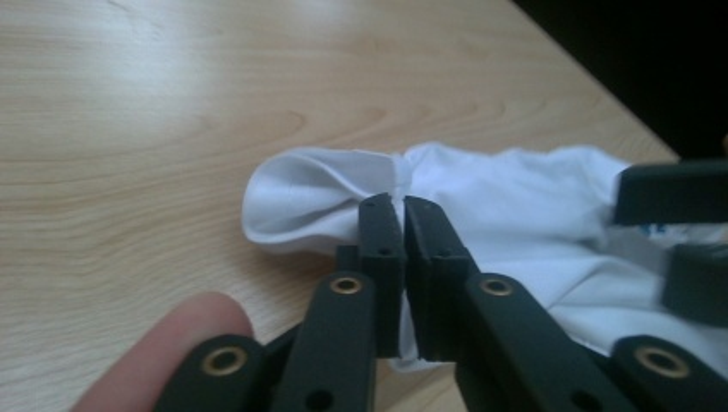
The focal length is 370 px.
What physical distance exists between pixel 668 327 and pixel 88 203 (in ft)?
0.656

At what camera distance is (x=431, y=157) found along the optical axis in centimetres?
17.8

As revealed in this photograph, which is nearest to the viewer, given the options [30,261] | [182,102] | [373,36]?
[30,261]

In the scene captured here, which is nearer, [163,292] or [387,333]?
[387,333]

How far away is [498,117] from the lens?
0.843ft

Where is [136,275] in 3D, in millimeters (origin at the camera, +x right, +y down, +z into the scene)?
(-64, 19, 104)

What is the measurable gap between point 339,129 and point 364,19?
125 millimetres

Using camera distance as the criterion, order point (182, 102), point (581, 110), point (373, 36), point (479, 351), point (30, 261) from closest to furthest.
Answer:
point (479, 351) < point (30, 261) < point (182, 102) < point (373, 36) < point (581, 110)

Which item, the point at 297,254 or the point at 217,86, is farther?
the point at 217,86

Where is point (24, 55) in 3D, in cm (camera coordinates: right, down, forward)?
(-11.9, -5.3, 13.0)

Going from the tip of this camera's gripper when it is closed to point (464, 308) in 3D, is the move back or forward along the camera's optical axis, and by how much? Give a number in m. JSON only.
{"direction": "back", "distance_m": 0.043}

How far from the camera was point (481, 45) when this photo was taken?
0.325m

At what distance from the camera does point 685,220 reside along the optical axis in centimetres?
13.9

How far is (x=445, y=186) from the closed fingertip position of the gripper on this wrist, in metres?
0.061

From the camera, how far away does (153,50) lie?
15.8 centimetres

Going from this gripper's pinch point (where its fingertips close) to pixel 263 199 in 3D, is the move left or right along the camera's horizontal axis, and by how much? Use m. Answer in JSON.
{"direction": "left", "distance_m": 0.037}

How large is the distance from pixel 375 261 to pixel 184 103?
0.115 meters

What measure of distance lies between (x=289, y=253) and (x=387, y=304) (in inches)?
1.64

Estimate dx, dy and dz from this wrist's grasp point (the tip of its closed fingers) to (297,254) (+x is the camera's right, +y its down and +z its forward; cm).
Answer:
(-3.0, 0.7, 0.1)

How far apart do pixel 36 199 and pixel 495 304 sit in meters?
0.123

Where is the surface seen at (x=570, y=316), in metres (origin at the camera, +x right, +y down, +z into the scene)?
(0.075, 0.040, 0.135)

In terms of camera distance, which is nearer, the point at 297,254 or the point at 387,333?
the point at 387,333

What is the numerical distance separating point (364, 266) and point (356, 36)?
0.669 ft

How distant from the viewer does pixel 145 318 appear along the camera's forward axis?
3.88 inches

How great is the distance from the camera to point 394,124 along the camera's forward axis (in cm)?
19.9

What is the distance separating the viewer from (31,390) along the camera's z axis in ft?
0.268

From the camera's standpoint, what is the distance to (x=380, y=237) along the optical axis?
0.082 meters
